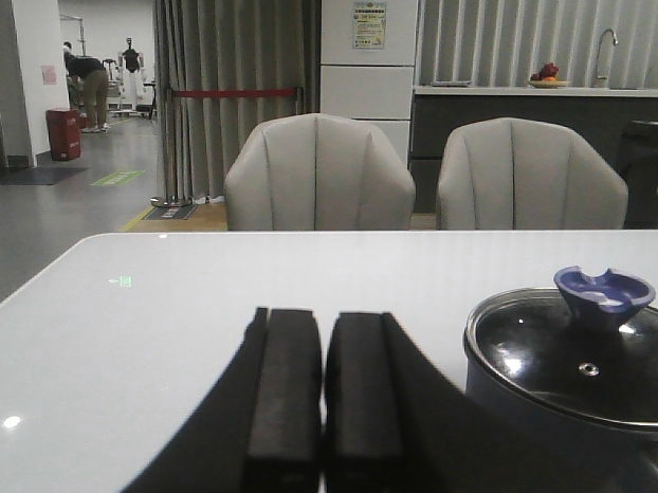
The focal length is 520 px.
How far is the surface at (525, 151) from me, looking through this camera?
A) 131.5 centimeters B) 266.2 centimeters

A) 131.5 centimeters

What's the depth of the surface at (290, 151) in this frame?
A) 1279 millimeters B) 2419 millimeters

A) 1279 millimeters

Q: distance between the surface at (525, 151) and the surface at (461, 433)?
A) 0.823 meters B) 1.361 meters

B) 1.361 meters

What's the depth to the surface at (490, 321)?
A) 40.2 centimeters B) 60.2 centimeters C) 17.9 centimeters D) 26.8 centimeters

A) 40.2 centimeters

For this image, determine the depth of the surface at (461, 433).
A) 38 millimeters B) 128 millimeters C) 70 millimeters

C) 70 millimeters

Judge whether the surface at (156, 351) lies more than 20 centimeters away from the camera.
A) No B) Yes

B) Yes

